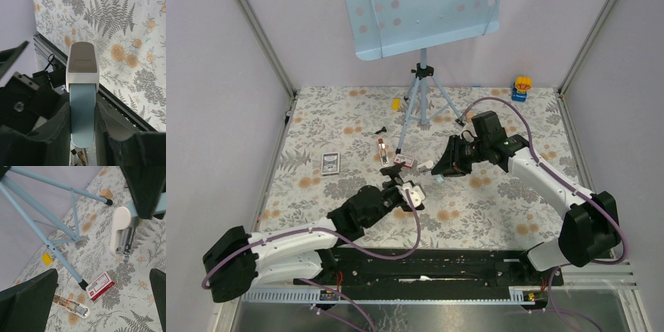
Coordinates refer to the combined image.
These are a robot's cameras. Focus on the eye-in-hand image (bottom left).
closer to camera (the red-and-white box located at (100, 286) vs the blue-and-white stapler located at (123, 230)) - the blue-and-white stapler
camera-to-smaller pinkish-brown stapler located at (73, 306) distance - 383 mm
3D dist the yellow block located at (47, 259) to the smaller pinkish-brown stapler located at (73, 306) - 254 mm
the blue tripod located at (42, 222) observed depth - 643 mm
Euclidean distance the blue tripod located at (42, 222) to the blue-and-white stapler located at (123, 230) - 514 mm
